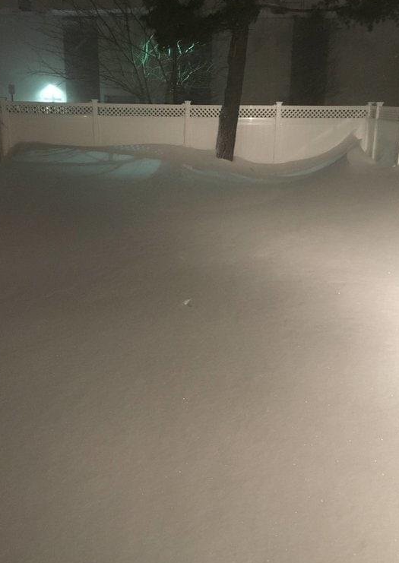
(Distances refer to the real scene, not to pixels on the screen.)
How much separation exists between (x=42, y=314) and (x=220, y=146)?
10.4 meters

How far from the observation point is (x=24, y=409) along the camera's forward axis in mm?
4045

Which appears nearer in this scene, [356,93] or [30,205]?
[30,205]

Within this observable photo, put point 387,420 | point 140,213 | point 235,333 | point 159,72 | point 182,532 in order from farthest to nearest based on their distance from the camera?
1. point 159,72
2. point 140,213
3. point 235,333
4. point 387,420
5. point 182,532

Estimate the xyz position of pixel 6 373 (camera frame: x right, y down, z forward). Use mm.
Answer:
(-1600, 763, 4538)

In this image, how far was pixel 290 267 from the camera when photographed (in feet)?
22.7

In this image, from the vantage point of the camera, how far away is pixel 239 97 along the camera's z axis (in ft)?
48.5

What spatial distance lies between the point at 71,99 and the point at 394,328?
22365 mm

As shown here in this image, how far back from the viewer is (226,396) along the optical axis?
4151mm

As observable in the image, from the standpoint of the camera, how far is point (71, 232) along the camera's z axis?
8.79 m

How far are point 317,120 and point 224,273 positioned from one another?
1021 cm

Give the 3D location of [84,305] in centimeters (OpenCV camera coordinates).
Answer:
(-123, 25, 589)

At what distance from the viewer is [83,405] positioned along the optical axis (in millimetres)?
4077

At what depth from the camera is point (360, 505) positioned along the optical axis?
3133mm

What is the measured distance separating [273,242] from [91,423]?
4855 mm

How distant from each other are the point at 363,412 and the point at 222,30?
12.5 metres

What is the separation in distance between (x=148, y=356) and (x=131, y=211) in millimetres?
5587

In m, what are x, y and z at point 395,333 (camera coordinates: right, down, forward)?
(1.78, 0.48, 5.02)

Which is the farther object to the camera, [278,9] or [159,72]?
[159,72]

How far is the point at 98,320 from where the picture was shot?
550cm

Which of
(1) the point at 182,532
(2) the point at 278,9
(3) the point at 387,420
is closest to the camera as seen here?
(1) the point at 182,532

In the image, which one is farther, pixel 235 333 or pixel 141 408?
pixel 235 333

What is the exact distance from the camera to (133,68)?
22339 millimetres
